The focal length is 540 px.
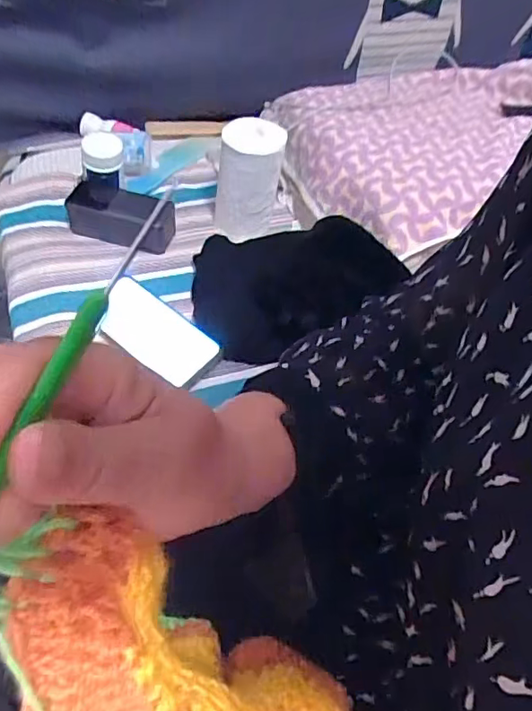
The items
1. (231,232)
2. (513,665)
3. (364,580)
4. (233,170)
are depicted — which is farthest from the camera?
(231,232)

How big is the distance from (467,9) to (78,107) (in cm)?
75.7

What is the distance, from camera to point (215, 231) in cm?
72.4

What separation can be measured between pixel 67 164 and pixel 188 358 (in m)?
0.39

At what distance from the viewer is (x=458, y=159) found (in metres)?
0.71

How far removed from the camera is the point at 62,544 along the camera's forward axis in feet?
0.48

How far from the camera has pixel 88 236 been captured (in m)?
0.71

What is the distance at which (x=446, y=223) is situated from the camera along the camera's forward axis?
0.65 meters

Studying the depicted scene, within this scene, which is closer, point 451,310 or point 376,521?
point 451,310

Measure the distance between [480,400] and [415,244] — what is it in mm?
439

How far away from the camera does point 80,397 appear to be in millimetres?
164

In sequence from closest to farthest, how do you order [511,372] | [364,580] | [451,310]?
[511,372] < [451,310] < [364,580]

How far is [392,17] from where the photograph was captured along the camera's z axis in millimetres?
994

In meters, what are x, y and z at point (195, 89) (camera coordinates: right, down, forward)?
(-0.133, -0.500, 0.994)

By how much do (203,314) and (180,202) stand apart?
244 mm

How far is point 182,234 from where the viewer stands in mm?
726

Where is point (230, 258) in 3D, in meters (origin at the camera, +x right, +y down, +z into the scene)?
(-0.044, -0.118, 0.650)

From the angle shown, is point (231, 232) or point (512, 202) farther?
point (231, 232)

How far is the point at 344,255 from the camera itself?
0.60 metres

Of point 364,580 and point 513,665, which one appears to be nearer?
point 513,665

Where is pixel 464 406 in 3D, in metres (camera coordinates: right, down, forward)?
(0.085, 0.021, 0.237)

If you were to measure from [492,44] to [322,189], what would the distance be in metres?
0.68

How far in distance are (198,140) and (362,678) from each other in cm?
81.5
